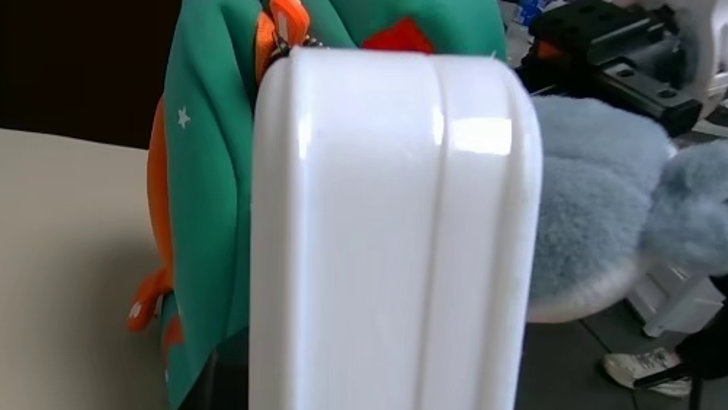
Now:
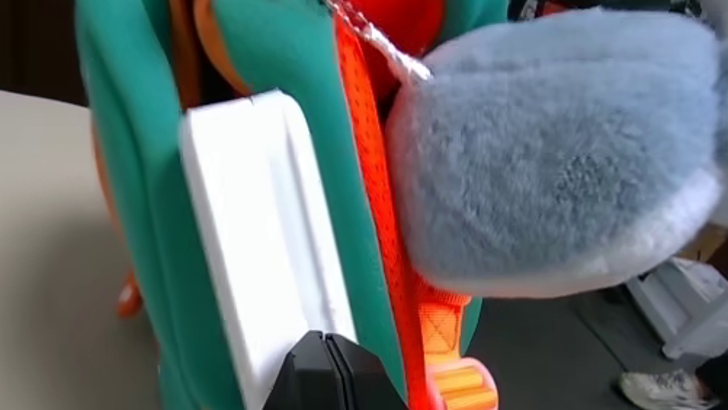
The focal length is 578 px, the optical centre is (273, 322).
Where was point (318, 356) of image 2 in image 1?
moved
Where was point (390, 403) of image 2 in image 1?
on the gripper
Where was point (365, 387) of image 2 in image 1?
on the gripper
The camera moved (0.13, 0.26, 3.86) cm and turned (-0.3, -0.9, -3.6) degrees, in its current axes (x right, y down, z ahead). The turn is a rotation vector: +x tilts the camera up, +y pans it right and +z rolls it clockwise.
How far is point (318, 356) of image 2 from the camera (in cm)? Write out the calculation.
In image 1: it moved, so can't triangulate
Depth by eye ≈ 11.5 cm
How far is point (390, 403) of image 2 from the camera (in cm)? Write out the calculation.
In image 1: it moves with the camera, so can't triangulate
Depth by eye ≈ 10.0 cm
